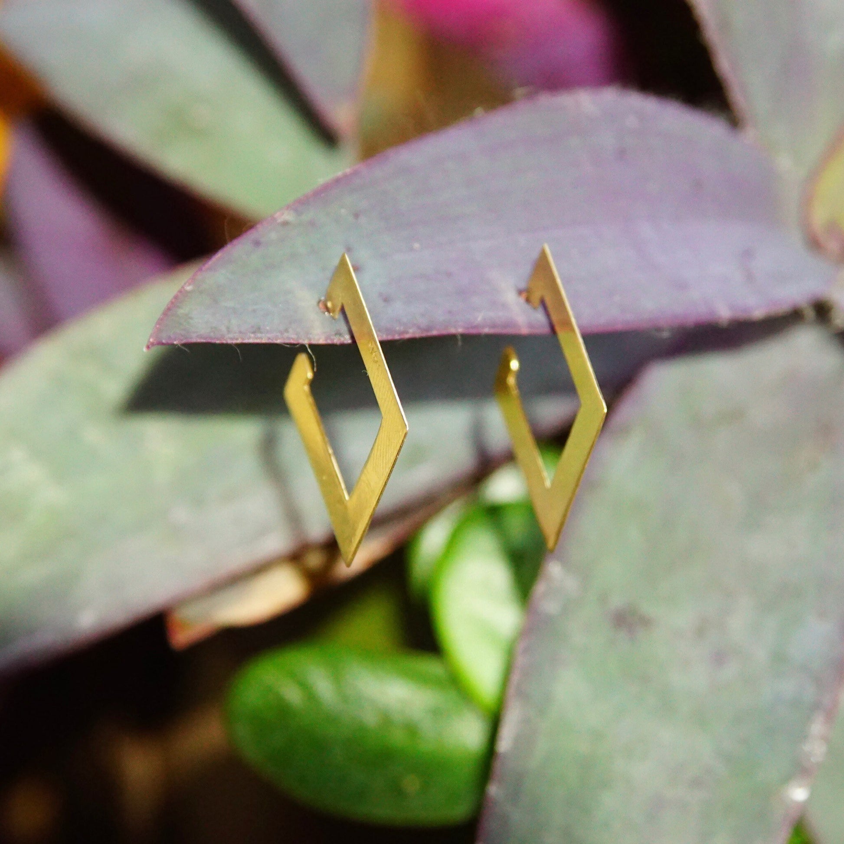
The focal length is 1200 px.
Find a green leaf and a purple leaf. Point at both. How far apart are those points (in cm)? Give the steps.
Green leaf: pixel (362, 734), depth ≈ 17.9 cm
Purple leaf: pixel (495, 217), depth ≈ 13.9 cm
Difference in the image plane ≈ 7.3 cm
Depth difference = 17.9 - 13.9 = 4.0 cm
Total distance = √(difference in the image plane² + depth difference²) = √(7.3² + 4.0²) = 8.3 cm
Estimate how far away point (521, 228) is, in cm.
14.0
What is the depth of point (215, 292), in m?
0.119
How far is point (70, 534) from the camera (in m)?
0.158
